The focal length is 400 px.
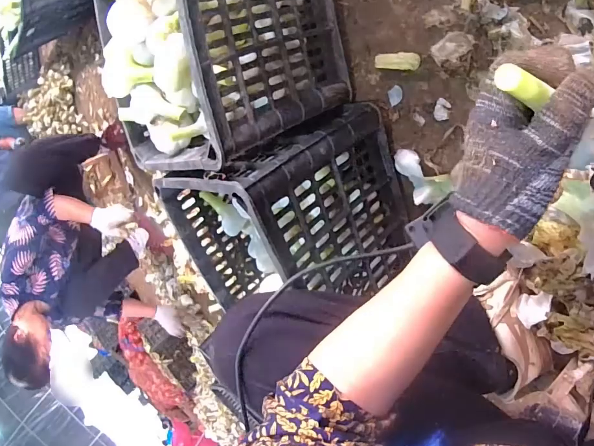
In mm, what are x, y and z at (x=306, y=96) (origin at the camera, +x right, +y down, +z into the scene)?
(4, -156, 483)

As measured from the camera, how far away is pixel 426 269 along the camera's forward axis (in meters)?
0.236

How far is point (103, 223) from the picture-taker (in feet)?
3.746

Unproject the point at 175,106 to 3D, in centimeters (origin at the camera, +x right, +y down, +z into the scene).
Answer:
(-16.7, -14.7, 49.2)

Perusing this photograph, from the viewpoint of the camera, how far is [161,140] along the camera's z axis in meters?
0.519

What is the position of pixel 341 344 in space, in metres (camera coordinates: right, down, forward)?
(0.028, 0.081, 0.259)

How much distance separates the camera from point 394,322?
9.36 inches

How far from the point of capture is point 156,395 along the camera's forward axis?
8.246 feet

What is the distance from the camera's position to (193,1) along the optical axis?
0.353 metres

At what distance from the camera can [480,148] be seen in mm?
212

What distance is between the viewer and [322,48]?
49.4cm

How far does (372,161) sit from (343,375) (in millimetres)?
340

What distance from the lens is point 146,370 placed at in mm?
2316
